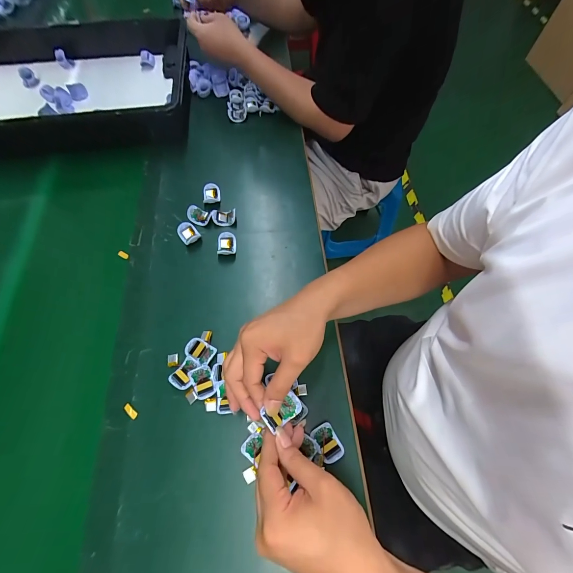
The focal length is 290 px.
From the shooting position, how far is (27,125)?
1.825ft

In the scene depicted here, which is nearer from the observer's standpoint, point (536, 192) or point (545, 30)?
point (536, 192)

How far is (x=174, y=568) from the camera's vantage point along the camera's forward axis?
32.4cm

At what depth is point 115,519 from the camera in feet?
1.126

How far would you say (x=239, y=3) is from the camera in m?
0.708

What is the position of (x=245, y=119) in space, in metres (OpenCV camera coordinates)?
(-0.093, -0.375, 0.657)

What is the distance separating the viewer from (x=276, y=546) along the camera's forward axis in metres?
0.222

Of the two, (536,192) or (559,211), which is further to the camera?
(536,192)

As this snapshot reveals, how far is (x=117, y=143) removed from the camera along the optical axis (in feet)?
2.019

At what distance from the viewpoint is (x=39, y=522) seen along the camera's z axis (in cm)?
45.0

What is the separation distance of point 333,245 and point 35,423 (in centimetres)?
99.9

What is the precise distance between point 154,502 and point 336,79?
77.4 centimetres

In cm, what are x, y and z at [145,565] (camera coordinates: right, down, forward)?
(-15.7, 31.2, 32.6)

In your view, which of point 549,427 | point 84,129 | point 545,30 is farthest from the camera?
point 545,30

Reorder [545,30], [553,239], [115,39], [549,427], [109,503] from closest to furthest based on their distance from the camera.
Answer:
[549,427]
[553,239]
[109,503]
[115,39]
[545,30]

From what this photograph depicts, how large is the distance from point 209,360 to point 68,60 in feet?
2.888

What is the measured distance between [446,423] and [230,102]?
2.409 feet

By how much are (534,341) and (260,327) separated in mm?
219

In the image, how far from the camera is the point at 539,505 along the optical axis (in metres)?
0.193

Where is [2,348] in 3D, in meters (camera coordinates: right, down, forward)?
(-0.526, 0.115, 0.540)

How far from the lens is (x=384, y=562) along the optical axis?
229 mm

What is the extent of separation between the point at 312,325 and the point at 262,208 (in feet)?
1.084

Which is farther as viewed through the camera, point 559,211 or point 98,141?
point 98,141
